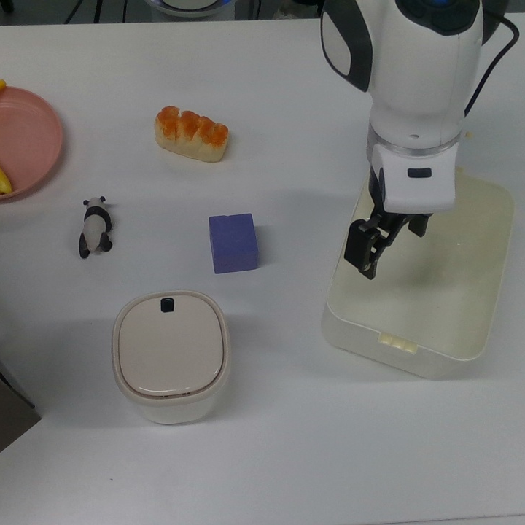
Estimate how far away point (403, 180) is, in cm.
60.3
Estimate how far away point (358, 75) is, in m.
0.60
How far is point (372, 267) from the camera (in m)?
0.76
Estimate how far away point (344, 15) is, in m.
0.59
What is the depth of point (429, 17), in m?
0.51
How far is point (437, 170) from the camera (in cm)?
60.4
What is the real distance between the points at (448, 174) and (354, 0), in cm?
18.0
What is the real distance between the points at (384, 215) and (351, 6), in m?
0.22
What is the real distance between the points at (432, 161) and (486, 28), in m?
0.14
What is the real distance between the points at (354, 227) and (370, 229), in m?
0.02
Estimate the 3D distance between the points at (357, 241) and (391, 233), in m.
0.04
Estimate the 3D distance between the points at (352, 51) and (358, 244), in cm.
21.4
